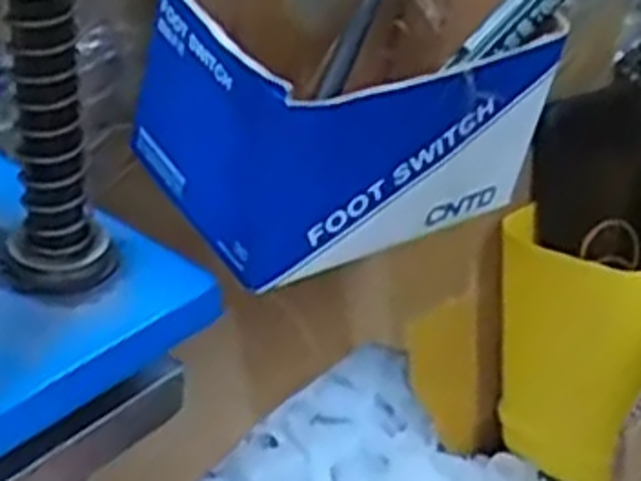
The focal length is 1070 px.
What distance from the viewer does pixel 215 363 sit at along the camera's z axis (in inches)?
18.19

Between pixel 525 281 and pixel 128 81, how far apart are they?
23.0cm

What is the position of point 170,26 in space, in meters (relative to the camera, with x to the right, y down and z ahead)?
(-0.047, -0.067, 0.331)

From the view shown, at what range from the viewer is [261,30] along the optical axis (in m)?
0.38

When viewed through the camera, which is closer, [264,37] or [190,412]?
[264,37]

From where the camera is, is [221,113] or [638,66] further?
[638,66]

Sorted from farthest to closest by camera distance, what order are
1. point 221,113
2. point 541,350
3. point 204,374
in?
point 541,350 > point 204,374 > point 221,113

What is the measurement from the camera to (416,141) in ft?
1.09

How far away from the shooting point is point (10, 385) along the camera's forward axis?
270 mm

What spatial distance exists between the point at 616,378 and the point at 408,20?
8.06 inches

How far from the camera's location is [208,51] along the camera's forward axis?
1.033 ft

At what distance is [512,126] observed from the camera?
371 millimetres

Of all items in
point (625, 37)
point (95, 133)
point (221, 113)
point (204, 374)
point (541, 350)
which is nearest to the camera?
point (221, 113)

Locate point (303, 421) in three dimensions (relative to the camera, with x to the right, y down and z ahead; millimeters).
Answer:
(-9, 91, 533)

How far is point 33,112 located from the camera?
0.919ft

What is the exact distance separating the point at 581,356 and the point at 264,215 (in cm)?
24.0

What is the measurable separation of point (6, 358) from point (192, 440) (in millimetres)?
213

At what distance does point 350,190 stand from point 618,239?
0.29 m

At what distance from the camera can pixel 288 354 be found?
47.4cm

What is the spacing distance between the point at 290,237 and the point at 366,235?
29mm

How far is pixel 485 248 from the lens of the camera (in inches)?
20.50

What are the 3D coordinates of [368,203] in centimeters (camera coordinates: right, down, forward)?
(1.5, -1.2, 33.8)

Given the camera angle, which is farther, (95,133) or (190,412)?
(190,412)
